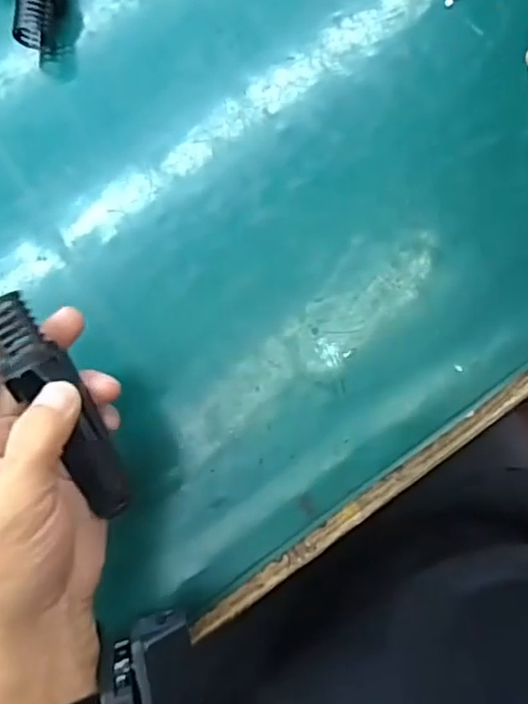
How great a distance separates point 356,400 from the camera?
378 millimetres

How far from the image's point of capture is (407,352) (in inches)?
14.79

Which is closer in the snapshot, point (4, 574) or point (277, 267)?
point (4, 574)

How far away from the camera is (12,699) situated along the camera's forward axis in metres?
0.293

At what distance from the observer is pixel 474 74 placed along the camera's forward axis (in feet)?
1.250

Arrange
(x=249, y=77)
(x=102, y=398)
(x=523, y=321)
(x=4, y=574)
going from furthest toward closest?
(x=249, y=77), (x=523, y=321), (x=102, y=398), (x=4, y=574)

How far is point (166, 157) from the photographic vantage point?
1.294 ft

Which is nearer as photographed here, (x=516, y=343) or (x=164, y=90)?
(x=516, y=343)

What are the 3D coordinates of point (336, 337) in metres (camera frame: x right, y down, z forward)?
(0.048, -0.010, 0.382)

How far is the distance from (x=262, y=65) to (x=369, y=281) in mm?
168

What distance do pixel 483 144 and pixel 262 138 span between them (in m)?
0.147

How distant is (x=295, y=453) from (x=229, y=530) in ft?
0.198

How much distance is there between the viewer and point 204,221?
389mm

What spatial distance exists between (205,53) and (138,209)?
12.2 cm

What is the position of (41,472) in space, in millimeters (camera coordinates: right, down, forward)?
(-97, 52, 280)

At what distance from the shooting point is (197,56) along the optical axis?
408 mm

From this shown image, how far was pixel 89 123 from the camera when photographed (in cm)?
40.6

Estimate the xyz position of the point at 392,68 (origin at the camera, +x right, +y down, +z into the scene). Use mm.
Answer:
(87, -192, 386)

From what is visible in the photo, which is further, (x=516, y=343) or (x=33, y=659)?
(x=516, y=343)

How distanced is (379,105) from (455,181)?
0.072m

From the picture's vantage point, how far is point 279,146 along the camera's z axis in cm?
38.9

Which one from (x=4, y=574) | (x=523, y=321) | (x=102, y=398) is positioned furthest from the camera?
(x=523, y=321)

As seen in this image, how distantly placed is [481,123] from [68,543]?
34.7 cm
